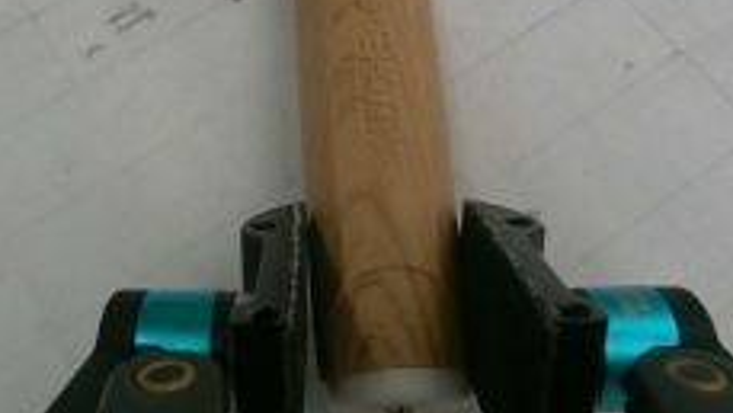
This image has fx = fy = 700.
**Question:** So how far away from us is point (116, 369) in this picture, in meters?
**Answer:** 0.065 m

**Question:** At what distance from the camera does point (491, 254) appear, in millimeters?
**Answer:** 82 mm

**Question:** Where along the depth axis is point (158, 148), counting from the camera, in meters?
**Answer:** 0.121 m

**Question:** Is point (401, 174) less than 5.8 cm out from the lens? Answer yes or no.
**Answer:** No

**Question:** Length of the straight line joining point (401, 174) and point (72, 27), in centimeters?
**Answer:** 7.8 cm

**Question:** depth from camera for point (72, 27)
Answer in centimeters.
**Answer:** 13.0 cm

